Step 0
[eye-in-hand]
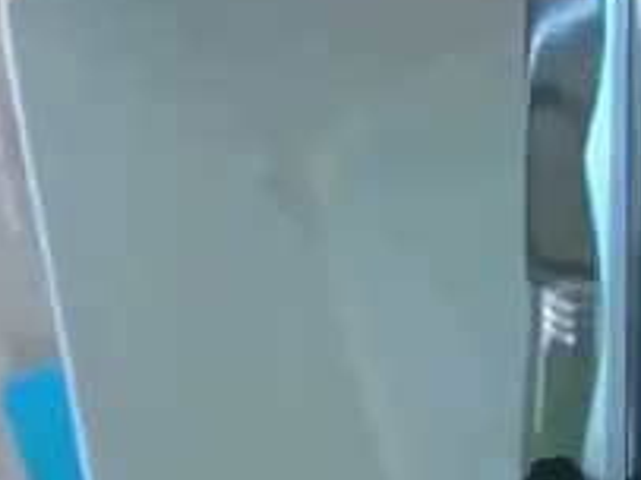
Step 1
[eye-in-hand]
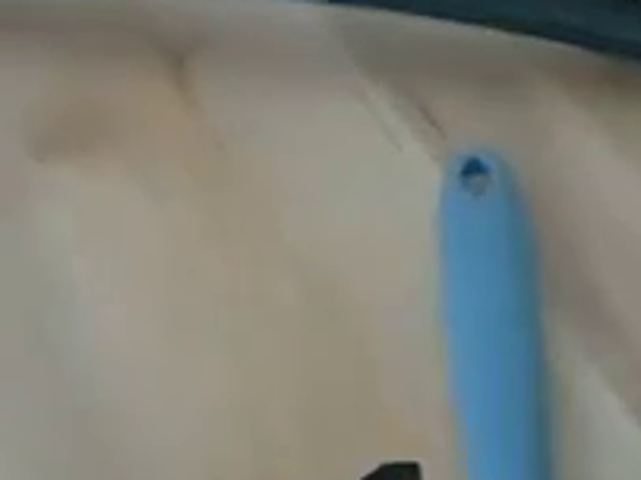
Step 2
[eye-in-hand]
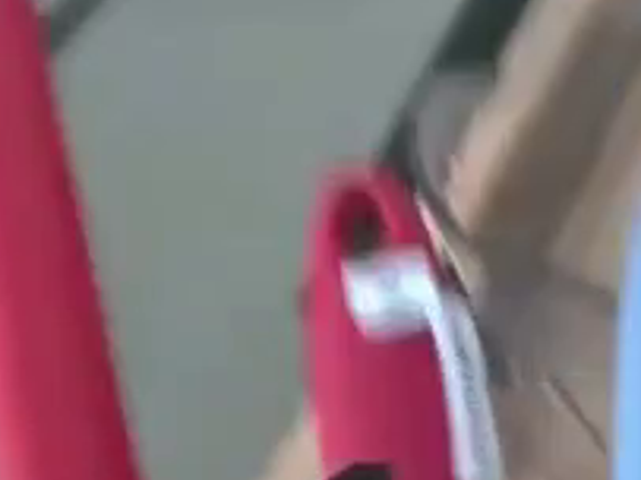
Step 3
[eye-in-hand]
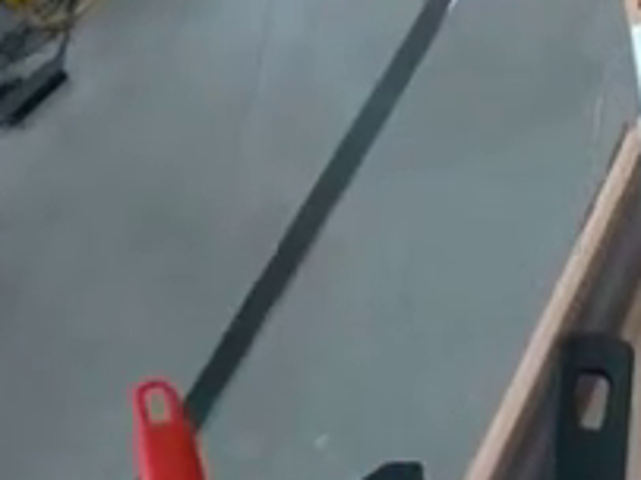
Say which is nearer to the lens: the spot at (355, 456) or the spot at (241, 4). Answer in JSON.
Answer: {"value": "spot at (355, 456)"}
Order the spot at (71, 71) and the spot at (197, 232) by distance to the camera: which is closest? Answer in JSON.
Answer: {"value": "spot at (197, 232)"}
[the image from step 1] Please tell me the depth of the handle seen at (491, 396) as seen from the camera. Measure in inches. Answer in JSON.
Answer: {"value_in": 9.0}
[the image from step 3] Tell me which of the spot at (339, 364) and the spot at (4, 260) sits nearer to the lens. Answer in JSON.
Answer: {"value": "spot at (339, 364)"}
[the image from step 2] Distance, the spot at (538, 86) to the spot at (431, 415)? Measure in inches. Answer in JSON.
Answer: {"value_in": 7.1}
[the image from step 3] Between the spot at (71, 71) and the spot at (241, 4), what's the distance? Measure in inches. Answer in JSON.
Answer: {"value_in": 19.4}
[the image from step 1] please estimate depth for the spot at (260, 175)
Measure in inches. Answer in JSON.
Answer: {"value_in": 11.3}
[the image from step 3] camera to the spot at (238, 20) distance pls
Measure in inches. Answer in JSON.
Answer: {"value_in": 100.4}
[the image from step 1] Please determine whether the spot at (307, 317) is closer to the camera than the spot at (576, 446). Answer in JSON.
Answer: {"value": false}
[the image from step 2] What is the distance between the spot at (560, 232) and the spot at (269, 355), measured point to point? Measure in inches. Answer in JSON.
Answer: {"value_in": 40.4}
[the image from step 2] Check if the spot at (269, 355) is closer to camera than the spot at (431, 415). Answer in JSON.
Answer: {"value": false}
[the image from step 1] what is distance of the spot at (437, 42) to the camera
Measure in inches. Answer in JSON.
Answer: {"value_in": 12.1}
